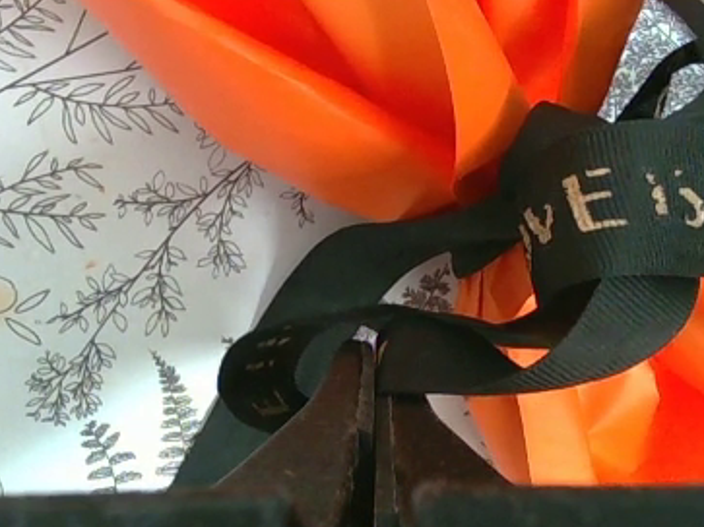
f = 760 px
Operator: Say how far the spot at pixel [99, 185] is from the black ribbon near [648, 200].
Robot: 12.9 cm
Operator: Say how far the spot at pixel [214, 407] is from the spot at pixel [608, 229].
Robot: 11.8 cm
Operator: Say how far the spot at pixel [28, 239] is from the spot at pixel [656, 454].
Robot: 15.6 cm
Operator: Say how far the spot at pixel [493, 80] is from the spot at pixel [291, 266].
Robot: 8.9 cm
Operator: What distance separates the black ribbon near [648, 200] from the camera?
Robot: 11.4 cm
